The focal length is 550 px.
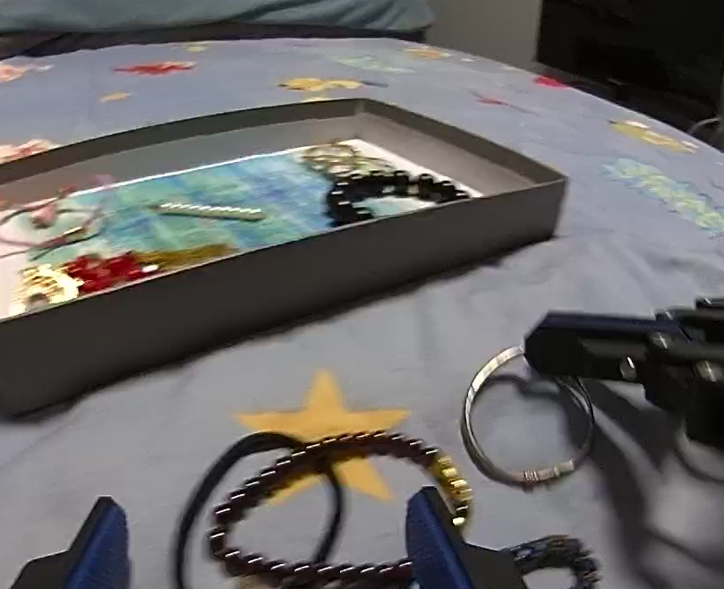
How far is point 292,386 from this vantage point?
17.2 centimetres

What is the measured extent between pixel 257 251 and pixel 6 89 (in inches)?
28.09

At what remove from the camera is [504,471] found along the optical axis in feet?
0.53

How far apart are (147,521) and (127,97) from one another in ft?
1.87

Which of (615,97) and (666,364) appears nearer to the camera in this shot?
(666,364)

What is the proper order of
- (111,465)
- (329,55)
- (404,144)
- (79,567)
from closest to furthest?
1. (79,567)
2. (111,465)
3. (404,144)
4. (329,55)

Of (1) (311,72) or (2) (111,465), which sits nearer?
(2) (111,465)

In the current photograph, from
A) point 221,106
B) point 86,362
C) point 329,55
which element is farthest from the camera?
point 329,55

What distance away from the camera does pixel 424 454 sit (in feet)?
0.53

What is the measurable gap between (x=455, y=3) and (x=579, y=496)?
2521mm

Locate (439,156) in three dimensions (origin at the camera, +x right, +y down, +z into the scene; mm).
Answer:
(55, -94, 366)

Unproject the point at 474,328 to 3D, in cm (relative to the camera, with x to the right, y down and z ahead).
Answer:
(4.4, 1.2, 21.2)

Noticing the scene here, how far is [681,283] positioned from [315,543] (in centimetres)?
24.5

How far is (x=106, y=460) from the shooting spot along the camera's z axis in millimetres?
135

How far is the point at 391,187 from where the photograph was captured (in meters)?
0.34

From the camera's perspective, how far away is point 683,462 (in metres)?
0.17

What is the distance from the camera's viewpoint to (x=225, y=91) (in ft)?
1.93

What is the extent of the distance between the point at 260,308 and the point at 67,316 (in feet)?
0.22

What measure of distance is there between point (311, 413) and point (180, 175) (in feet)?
0.74

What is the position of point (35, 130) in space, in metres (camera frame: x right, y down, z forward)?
(-0.297, -0.166, 0.437)

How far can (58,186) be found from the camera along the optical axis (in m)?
0.29

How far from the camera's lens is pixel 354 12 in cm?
124.6

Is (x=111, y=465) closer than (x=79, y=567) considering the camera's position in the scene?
No
